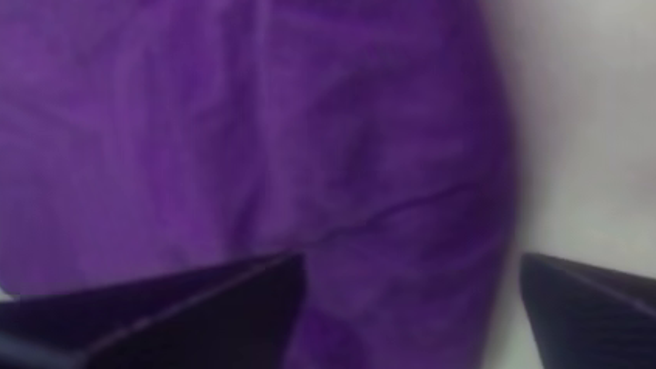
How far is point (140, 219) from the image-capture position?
24.1 centimetres

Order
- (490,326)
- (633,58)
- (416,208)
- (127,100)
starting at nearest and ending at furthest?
(633,58)
(416,208)
(490,326)
(127,100)

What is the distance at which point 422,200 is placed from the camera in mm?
120

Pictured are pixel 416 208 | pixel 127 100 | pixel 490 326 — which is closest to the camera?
pixel 416 208

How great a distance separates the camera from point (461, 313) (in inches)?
5.42

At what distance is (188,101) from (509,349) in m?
0.13

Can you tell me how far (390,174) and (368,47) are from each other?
0.098 ft

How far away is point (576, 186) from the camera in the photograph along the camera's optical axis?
0.399ft

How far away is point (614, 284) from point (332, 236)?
8.1 cm

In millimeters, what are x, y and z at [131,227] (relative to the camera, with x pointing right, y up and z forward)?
(-98, -23, 253)

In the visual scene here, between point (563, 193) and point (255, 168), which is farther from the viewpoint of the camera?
point (255, 168)

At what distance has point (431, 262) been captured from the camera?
0.418 feet

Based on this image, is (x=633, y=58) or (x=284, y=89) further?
(x=284, y=89)

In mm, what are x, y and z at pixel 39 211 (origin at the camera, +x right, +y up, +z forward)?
(-206, -24, 340)

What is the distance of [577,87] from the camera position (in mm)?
111

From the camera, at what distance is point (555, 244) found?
0.13 metres

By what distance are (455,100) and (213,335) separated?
0.08m

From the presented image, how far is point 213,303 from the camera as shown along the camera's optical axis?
0.226ft

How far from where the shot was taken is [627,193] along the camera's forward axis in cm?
11.4

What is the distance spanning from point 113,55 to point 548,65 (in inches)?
6.43

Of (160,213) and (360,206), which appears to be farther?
(160,213)

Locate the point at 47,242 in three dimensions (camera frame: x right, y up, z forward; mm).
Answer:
(-209, -47, 355)

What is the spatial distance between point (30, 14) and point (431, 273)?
0.23m
